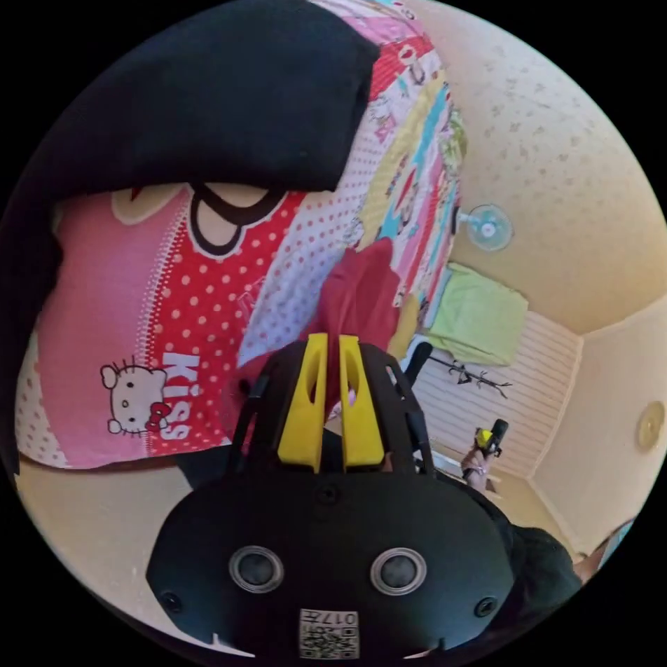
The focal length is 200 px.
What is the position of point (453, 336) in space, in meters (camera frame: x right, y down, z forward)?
(1.281, 0.026, 1.878)

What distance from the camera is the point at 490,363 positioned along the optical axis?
1806 millimetres

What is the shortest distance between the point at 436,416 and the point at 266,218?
262.6cm

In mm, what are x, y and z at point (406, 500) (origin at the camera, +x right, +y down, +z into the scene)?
(21, 47, 41)

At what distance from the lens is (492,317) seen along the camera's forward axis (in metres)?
1.740

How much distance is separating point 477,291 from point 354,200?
2.218m

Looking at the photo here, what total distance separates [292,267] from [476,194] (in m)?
1.560

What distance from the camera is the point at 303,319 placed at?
26.2cm

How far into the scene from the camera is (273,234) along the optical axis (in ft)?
0.578

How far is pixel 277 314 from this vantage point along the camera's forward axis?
220 millimetres

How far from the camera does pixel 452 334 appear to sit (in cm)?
188.2

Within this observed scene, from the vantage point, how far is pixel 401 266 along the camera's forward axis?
0.538 metres

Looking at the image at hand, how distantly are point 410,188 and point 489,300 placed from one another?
2044mm

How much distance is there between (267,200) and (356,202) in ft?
0.499

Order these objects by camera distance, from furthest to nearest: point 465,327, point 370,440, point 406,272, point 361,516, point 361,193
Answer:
point 465,327
point 406,272
point 361,193
point 370,440
point 361,516

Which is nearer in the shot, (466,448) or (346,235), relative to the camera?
(346,235)

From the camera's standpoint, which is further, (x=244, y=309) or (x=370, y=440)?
(x=244, y=309)

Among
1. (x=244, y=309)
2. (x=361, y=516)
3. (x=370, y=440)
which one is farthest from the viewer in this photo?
(x=244, y=309)

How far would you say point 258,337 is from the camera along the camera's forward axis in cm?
20.7

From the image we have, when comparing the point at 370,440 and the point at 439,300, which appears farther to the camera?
the point at 439,300

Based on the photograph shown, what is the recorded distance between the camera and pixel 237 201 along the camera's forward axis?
0.135 metres

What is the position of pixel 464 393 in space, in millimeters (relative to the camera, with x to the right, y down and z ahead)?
(1582, 714, 2010)

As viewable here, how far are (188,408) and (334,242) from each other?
0.260 m
